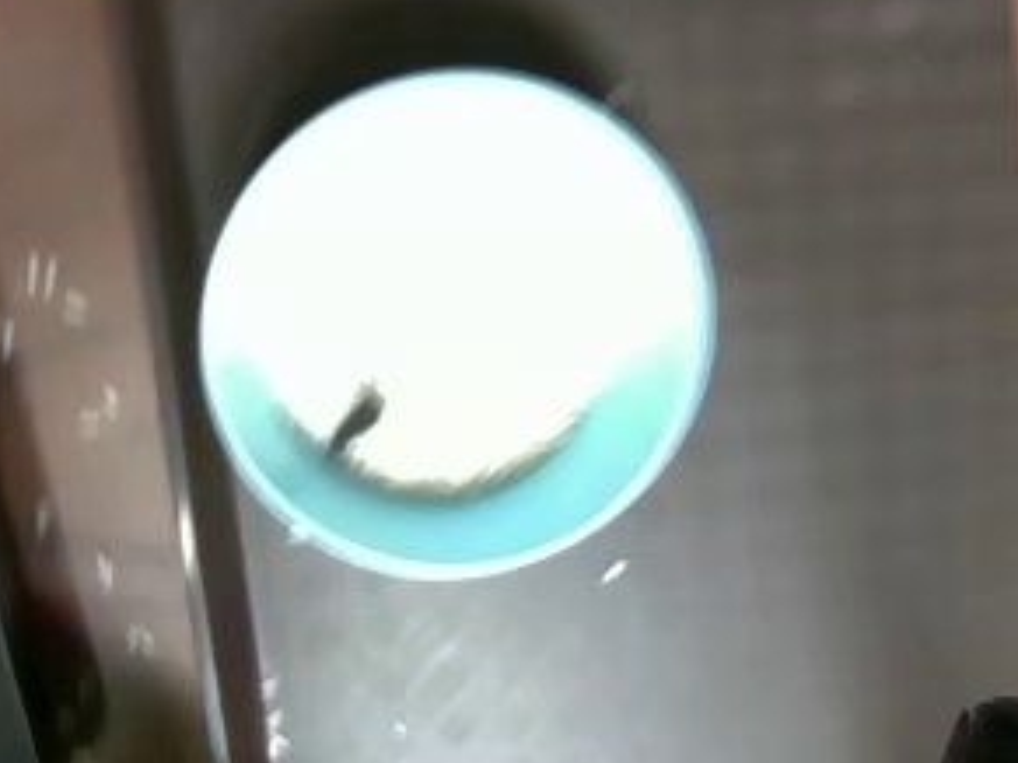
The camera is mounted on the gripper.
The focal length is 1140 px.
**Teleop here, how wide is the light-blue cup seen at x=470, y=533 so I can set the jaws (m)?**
0.127 meters

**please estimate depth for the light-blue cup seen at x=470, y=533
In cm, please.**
29.9 centimeters

